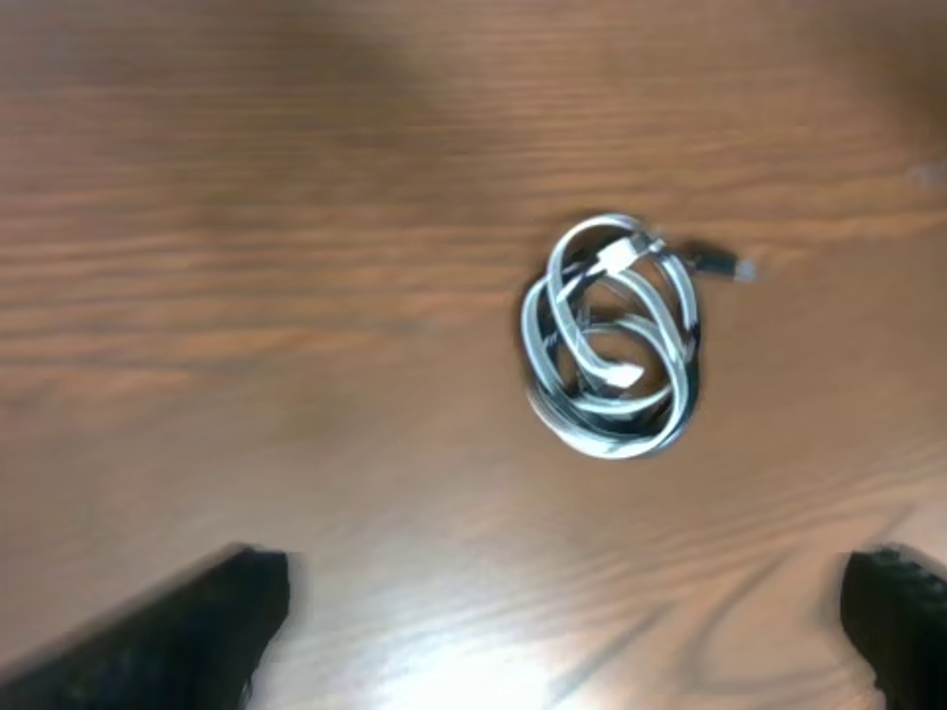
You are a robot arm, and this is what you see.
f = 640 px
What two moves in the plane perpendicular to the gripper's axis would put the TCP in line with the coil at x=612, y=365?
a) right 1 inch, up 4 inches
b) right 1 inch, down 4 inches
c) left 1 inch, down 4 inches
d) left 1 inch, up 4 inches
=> b) right 1 inch, down 4 inches
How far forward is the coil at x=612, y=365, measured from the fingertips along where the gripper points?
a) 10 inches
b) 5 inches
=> a) 10 inches
